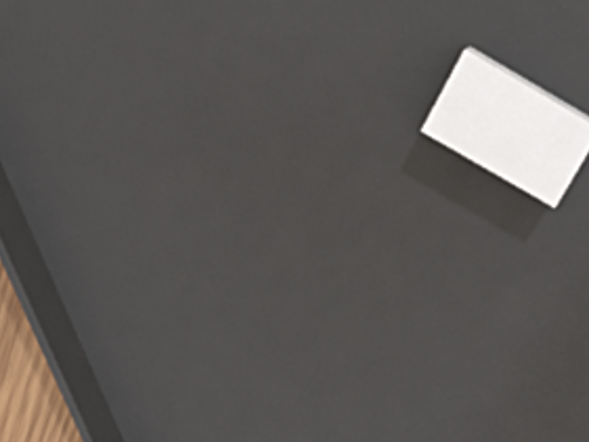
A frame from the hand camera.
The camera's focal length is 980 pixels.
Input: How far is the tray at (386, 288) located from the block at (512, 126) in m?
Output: around 0.05 metres
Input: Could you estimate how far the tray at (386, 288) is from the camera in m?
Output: around 0.22 metres
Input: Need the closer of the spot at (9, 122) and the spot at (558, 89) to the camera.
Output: the spot at (558, 89)
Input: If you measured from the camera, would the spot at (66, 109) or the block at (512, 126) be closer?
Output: the block at (512, 126)
